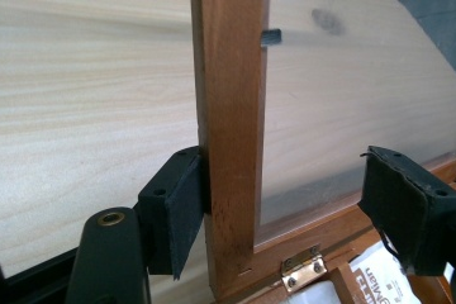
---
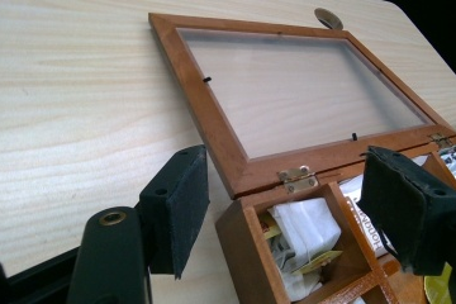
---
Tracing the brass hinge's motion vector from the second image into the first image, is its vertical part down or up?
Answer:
down
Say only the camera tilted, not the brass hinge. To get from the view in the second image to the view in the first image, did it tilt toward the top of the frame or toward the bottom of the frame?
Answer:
toward the top of the frame
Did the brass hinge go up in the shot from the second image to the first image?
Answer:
no
